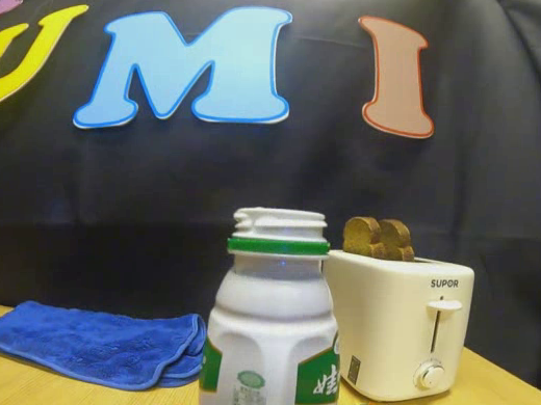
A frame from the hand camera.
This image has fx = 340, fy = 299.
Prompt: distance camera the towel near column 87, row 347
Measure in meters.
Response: 0.317 m

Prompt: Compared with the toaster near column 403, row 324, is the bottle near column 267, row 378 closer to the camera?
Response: yes

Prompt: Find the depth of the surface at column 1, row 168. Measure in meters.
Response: 0.476 m

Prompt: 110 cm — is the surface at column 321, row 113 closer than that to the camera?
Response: yes

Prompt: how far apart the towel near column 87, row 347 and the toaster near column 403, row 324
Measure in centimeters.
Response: 35.4 cm

